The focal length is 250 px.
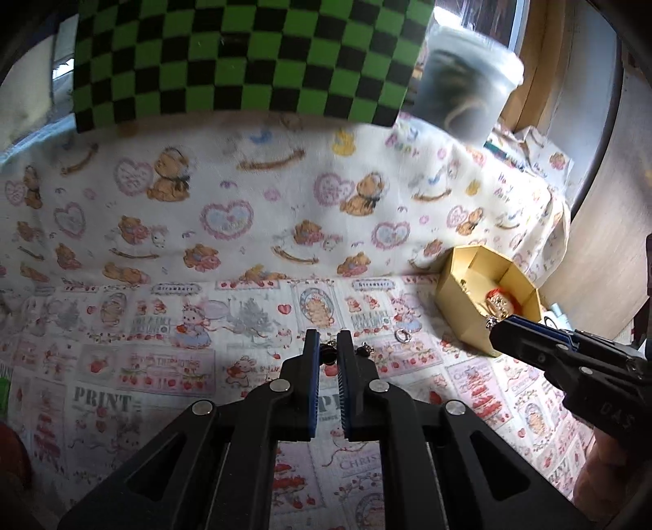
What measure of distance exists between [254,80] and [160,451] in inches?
5.49

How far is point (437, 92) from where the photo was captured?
0.155 meters

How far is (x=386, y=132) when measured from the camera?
0.454 ft

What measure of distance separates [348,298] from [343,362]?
0.120 m

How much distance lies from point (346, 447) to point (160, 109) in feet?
0.687

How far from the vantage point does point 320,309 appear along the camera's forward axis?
20.1cm

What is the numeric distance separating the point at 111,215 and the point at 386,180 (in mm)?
198

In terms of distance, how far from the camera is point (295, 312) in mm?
193

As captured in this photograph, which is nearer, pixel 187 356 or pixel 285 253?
pixel 187 356

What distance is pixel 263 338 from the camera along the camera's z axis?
0.563 feet

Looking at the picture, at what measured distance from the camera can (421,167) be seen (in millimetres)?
163

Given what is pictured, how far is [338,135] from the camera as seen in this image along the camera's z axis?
133 mm

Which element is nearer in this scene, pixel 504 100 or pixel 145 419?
pixel 145 419

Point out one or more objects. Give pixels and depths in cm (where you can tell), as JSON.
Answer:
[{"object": "small dark earring", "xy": [327, 356], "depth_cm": 12.4}, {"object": "small ring", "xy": [403, 334]}]

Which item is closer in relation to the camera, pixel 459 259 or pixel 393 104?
pixel 393 104

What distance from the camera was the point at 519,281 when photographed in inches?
9.20

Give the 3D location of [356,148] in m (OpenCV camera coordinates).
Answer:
(0.020, -0.077, 0.142)

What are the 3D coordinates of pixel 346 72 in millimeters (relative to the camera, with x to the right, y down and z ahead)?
(10, -93, 89)
